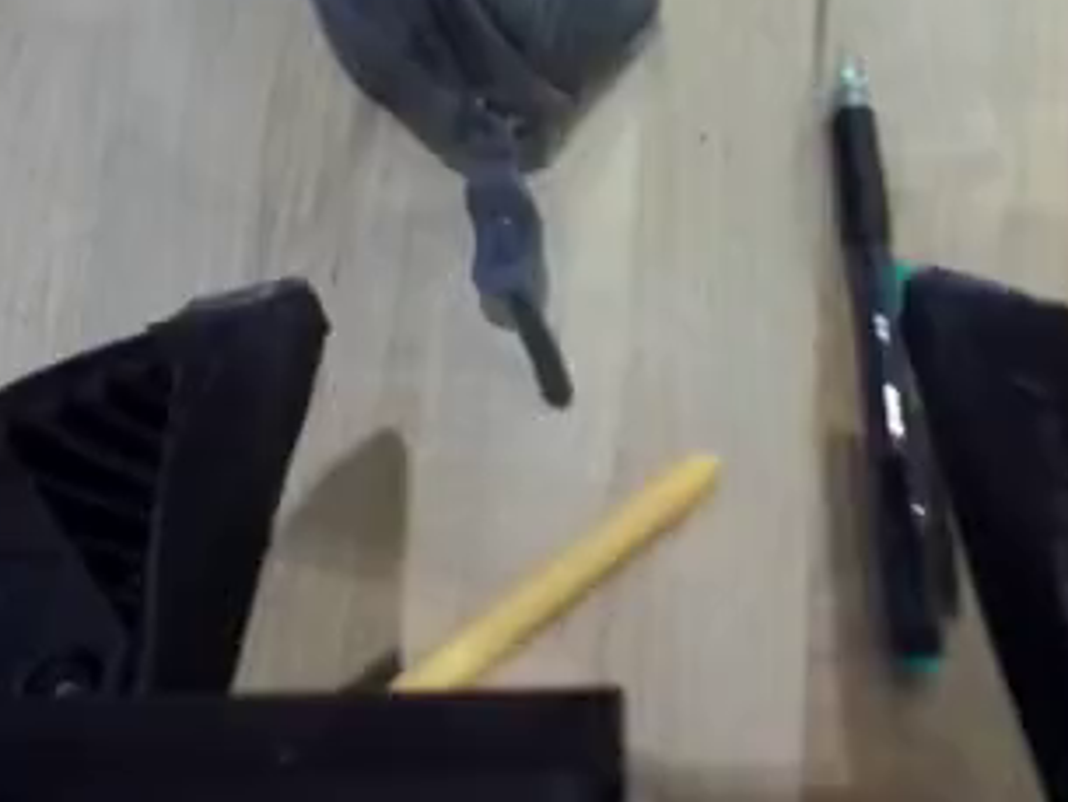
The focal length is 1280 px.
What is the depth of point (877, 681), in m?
0.28
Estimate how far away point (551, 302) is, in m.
0.31
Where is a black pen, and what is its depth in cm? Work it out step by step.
Location: (905, 488)
Edges: (837, 77), (930, 668)
Span in the image = sqrt((930 - 837)^2 + (668 - 77)^2) = 598 px
Physical span: about 14.0 cm
Depth = focal length * physical span / span in the image = 1280 * 14.0 / 598 = 30.0 cm
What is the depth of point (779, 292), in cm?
30.8
